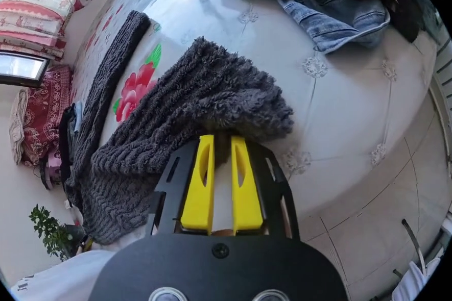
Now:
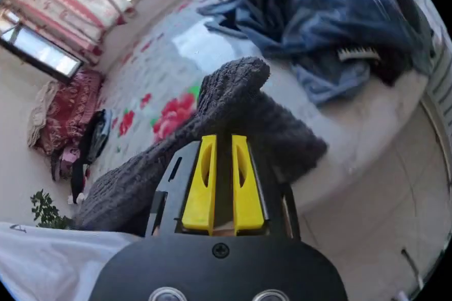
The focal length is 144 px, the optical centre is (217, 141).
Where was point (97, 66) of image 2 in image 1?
[63, 59]
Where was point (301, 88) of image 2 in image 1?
[298, 30]
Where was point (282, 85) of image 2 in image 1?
[270, 28]
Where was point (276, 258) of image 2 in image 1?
on the gripper
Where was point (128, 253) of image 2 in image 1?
on the gripper
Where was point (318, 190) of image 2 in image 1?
[335, 184]
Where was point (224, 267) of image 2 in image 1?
on the gripper
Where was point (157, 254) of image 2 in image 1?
on the gripper
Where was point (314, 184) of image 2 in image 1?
[330, 177]
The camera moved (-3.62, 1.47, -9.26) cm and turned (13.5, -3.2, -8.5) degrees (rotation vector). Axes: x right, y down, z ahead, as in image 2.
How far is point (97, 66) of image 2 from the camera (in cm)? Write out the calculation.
Match in image 1: (63, 59)
Lens distortion: too large to triangulate
Depth by eye: about 123.9 cm
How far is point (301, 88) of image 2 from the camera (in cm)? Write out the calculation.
Match in image 1: (298, 30)
Lens distortion: too large to triangulate
Depth by eye: about 26.0 cm
